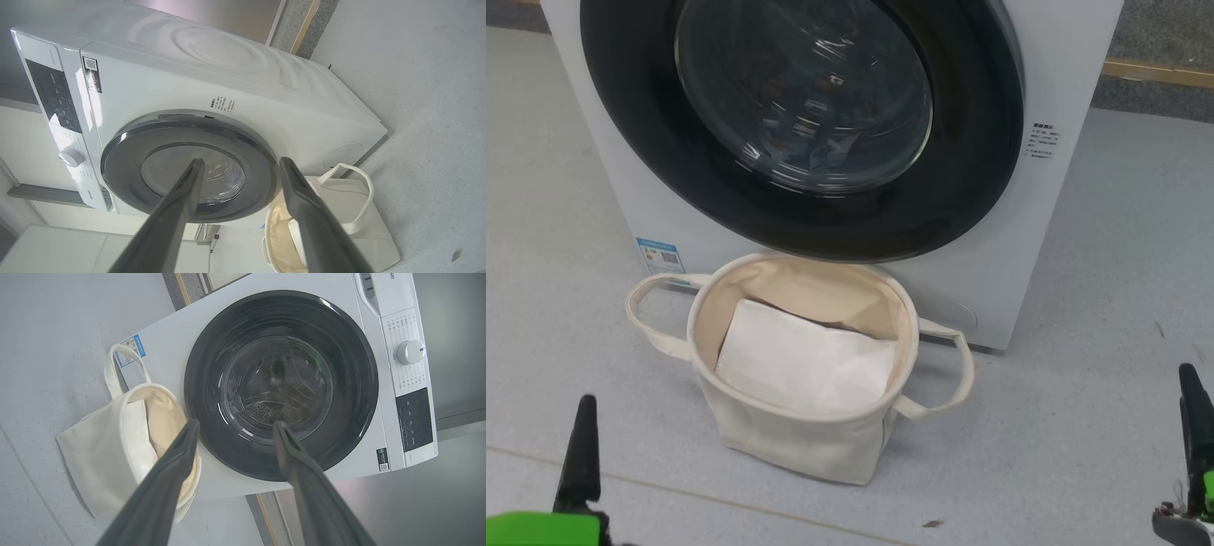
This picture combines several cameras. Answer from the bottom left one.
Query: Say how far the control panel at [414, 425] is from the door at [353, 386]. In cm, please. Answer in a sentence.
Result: The Euclidean distance from the control panel at [414, 425] to the door at [353, 386] measures 20.5 cm.
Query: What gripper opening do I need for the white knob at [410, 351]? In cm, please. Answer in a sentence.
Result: A grasp on the white knob at [410, 351] requires a jaw opening of about 6.1 cm.
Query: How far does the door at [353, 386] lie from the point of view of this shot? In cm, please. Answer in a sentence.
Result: The camera is separated from the door at [353, 386] by 43.0 cm.
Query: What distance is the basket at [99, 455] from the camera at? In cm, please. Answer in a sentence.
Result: The camera's distance to the basket at [99, 455] comes out to 36.9 cm.
